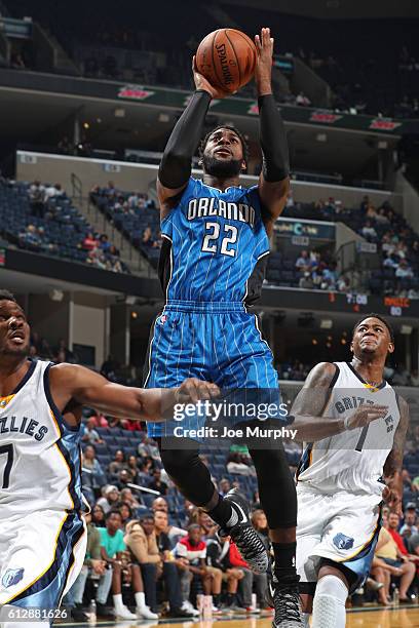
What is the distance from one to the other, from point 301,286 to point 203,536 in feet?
51.1

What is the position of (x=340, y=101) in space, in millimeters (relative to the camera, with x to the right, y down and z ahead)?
(4697, -7645, 36000)

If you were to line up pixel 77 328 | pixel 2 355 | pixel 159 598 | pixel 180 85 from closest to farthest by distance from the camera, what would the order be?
pixel 2 355
pixel 159 598
pixel 77 328
pixel 180 85

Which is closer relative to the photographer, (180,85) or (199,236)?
(199,236)

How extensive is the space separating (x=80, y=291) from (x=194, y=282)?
921 inches

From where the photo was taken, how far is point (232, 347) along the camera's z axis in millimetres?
5297

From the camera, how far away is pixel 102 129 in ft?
112

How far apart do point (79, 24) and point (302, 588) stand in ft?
107

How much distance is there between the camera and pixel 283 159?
18.1ft

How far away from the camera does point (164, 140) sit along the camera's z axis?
35125 millimetres

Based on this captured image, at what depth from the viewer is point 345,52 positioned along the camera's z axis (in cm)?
3978

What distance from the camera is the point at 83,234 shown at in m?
26.7

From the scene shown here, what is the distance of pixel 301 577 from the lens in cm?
602

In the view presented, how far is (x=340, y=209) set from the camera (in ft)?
109

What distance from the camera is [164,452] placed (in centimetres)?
533

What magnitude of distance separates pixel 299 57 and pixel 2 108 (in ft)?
39.7

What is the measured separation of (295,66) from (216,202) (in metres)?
32.9

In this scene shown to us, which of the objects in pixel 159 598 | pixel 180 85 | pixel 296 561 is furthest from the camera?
pixel 180 85

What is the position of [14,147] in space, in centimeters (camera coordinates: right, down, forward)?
(-635, -544, 3272)

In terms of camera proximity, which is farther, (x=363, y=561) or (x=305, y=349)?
(x=305, y=349)

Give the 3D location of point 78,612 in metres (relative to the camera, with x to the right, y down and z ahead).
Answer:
(-1.47, 3.36, 11.29)

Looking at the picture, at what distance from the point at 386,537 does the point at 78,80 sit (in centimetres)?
2087

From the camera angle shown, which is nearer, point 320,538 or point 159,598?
point 320,538
